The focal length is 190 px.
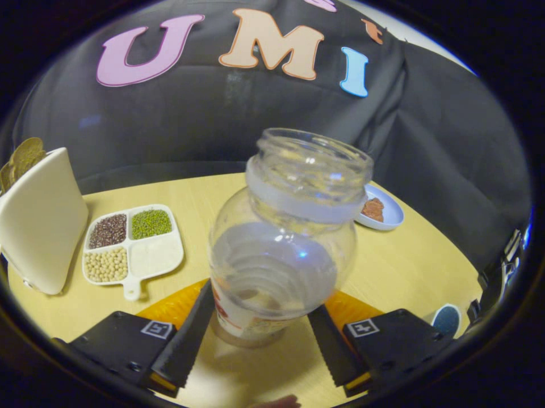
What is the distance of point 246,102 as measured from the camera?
1.515 ft

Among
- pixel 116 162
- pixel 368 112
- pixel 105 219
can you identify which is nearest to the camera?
pixel 105 219

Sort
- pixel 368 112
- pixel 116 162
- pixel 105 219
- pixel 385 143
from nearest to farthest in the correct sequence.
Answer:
pixel 105 219
pixel 116 162
pixel 368 112
pixel 385 143

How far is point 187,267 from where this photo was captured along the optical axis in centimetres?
20.6

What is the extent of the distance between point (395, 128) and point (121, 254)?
4.049ft

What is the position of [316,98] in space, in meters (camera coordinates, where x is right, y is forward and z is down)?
(0.161, 0.551, -0.435)

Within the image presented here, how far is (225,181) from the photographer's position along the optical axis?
0.403 meters

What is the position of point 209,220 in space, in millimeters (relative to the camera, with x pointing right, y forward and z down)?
(-103, 291, 30)

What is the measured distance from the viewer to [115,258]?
0.524 ft

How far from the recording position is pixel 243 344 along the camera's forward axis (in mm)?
137

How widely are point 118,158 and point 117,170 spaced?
3.9 cm

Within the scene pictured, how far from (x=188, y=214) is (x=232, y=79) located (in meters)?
0.437

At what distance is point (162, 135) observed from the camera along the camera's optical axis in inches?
15.91

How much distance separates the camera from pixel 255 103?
47.6 cm

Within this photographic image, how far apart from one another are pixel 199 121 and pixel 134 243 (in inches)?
15.90

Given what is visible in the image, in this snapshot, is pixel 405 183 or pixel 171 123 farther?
pixel 405 183

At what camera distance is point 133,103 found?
30.5 cm

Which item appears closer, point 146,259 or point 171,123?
point 146,259

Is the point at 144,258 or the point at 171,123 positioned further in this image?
the point at 171,123

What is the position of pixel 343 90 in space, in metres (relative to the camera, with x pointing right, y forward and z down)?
(0.292, 0.577, -0.526)

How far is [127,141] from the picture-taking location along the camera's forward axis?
1.171 ft

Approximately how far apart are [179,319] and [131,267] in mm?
144
